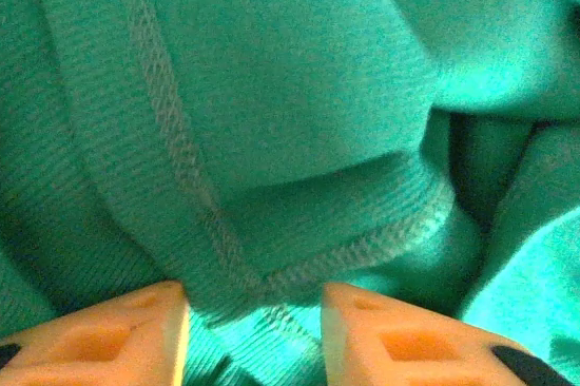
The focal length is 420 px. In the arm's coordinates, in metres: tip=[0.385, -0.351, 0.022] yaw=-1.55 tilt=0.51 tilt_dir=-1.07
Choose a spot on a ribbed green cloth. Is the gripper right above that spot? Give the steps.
Ribbed green cloth: at (255, 99)
Where the gripper would land: (254, 302)
Gap right in the image ≈ 0.000 m
Gap up in the image ≈ 0.045 m
Image right, in the arm's axes = (cos(yaw), sin(yaw)) = (cos(-1.55), sin(-1.55)) = (0.021, -1.000)
Image up, in the arm's axes = (-sin(yaw), cos(yaw)) = (1.000, 0.021)
Move = gap right × image right + gap up × image up = 0.000 × (0.021, -1.000) + 0.045 × (1.000, 0.021) = (0.045, 0.001) m
New position = tip + move = (0.385, -0.351) + (0.045, 0.001) = (0.430, -0.350) m
Length of the move = √(0.045² + 0.001²) = 0.045 m
Lined up (within 0.02 m)? 0.045 ≥ 0.02, so no
